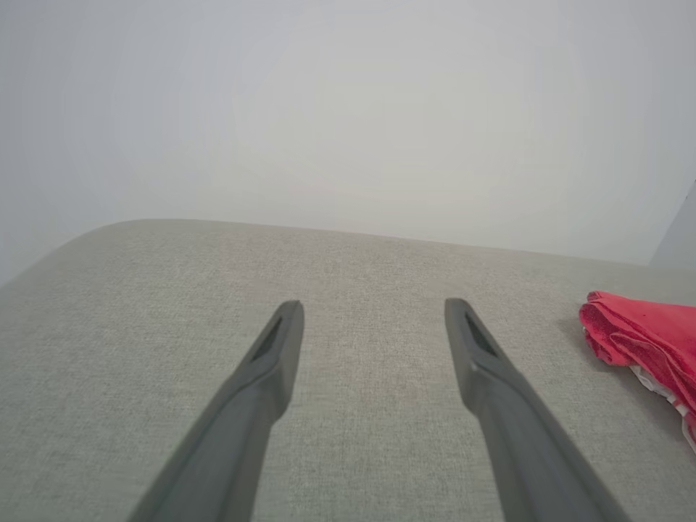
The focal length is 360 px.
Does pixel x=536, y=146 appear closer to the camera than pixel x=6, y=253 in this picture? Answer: yes
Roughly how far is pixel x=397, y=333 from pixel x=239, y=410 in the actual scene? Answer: 24.3 centimetres
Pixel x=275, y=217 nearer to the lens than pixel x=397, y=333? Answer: no
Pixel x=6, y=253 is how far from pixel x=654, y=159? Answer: 127.4 centimetres
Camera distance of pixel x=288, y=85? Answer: 55.5 centimetres
